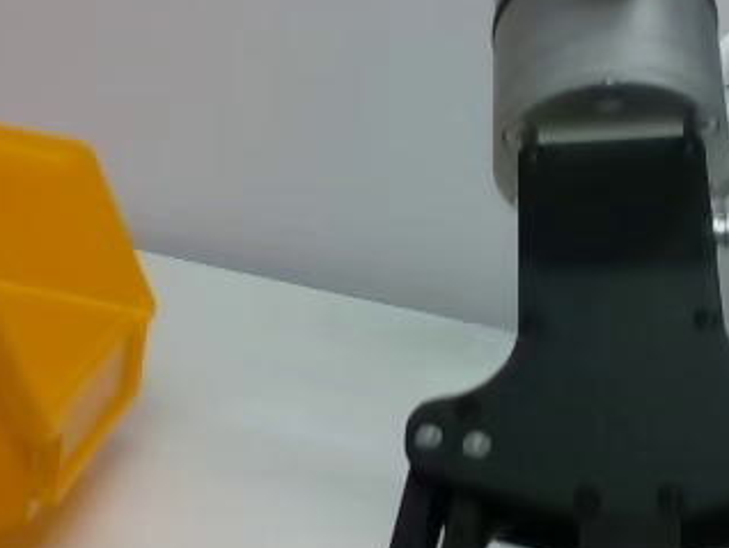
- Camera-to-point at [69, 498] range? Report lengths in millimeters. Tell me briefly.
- Maybe 512 millimeters.
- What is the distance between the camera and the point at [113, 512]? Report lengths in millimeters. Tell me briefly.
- That's 508 millimeters.
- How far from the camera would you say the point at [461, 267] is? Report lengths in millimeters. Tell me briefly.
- I'd say 839 millimeters.
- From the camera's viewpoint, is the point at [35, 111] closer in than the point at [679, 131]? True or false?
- false
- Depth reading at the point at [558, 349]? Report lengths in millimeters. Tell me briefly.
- That's 280 millimeters.
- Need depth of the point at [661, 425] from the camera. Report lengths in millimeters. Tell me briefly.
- I'd estimate 267 millimeters.
